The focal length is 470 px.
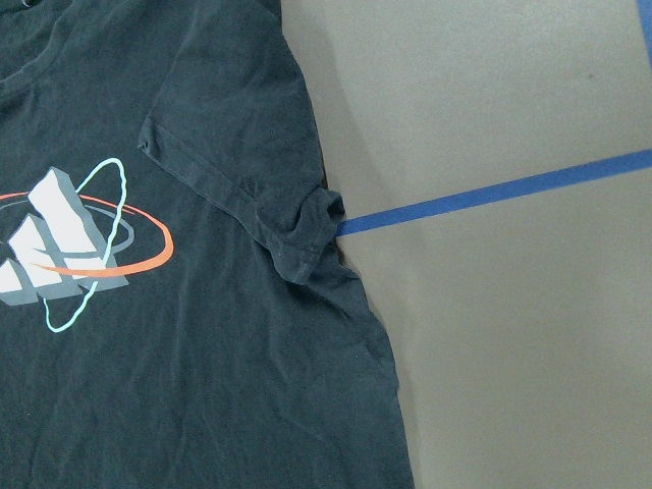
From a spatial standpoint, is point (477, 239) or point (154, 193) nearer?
point (477, 239)

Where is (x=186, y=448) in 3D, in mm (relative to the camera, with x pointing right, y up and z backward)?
(-110, -161, -368)

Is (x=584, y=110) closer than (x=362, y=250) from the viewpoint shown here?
Yes

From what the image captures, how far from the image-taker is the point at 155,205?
37.1 centimetres

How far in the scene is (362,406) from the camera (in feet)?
1.03

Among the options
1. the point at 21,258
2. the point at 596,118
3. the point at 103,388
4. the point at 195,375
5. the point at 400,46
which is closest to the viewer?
the point at 596,118

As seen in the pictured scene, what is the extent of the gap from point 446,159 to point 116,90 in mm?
268

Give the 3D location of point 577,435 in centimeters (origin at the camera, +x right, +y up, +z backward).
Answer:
(14.5, -11.2, -27.2)

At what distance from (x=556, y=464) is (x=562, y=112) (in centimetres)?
20.5

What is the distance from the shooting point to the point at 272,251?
11.84 inches

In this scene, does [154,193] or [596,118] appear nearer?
[596,118]

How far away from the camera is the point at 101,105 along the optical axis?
38.6cm

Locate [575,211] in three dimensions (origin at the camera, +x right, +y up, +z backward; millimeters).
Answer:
(141, 18, -269)

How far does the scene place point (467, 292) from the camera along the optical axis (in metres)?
0.29

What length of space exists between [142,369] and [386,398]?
20.4 cm

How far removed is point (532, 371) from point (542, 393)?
1.4cm

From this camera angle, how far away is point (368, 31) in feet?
1.01

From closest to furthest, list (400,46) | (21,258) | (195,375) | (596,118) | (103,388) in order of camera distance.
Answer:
(596,118)
(400,46)
(195,375)
(103,388)
(21,258)

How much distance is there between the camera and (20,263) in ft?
1.40

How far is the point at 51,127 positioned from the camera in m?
0.41

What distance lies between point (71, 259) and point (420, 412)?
0.31 m

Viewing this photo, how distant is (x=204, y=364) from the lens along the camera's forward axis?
36.0 centimetres

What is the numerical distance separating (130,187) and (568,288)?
32.4 centimetres
